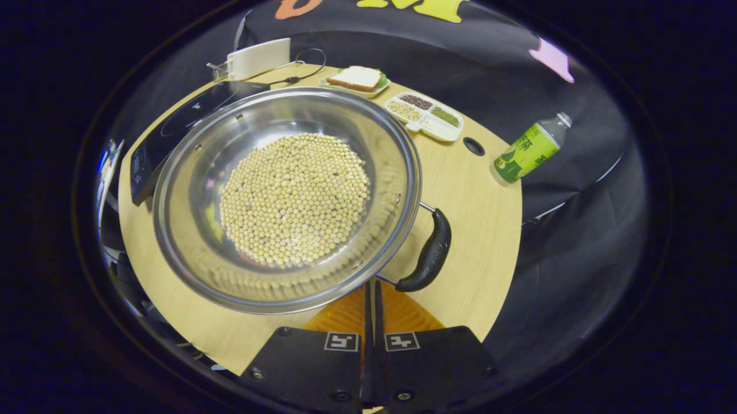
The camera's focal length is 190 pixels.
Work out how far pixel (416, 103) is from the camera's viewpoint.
The depth is 34.7 centimeters.
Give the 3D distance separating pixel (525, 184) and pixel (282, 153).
Somewhere around 79.7 centimeters.
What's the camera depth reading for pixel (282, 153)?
20.7 centimeters or so.
